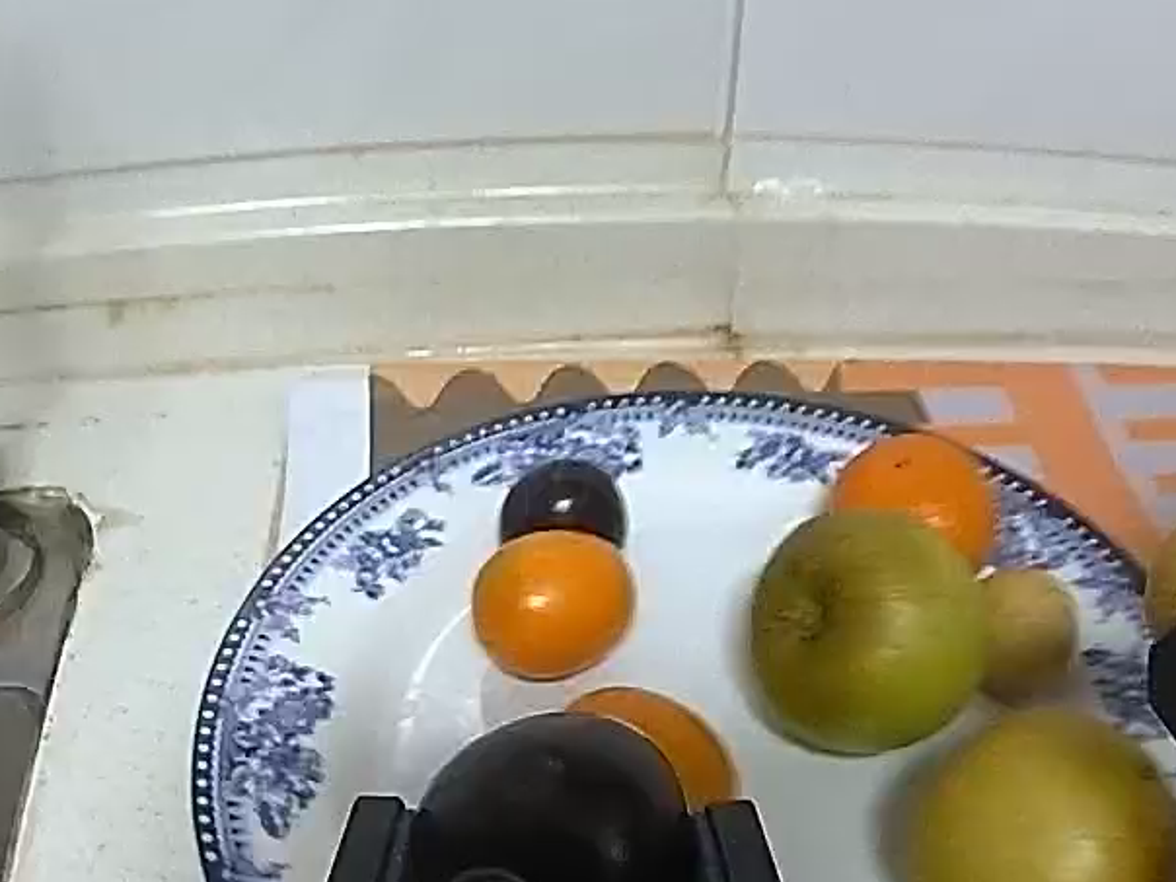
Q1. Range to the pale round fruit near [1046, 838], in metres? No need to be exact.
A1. 0.18 metres

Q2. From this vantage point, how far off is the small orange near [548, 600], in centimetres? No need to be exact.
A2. 24 centimetres

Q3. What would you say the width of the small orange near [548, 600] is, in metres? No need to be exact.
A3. 0.03 metres

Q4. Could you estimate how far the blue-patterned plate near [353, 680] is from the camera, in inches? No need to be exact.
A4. 10 inches

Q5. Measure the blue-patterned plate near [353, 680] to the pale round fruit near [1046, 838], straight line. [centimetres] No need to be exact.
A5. 14 centimetres

